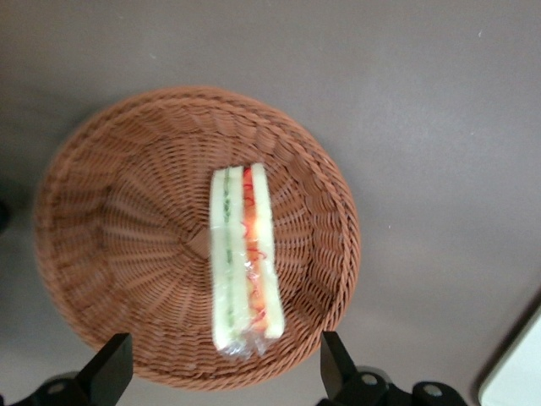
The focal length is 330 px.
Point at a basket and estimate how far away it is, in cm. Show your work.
Pixel: (93, 220)
Edges: (36, 246), (359, 231)
Apparent size = √((359 - 36)² + (246 - 231)²) = 323 px
True size ≈ 28.7 cm
Distance from the camera = focal length · true size / apparent size = 330 · 28.7 / 323 = 29.3 cm
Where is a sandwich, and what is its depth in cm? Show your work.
Pixel: (243, 261)
Edges: (210, 261), (274, 259)
Apparent size = √((274 - 210)² + (261 - 259)²) = 64 px
True size ≈ 5.2 cm
Distance from the camera = focal length · true size / apparent size = 330 · 5.2 / 64 = 26.8 cm
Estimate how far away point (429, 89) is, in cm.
30.8
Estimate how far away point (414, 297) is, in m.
0.37
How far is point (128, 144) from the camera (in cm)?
29.6
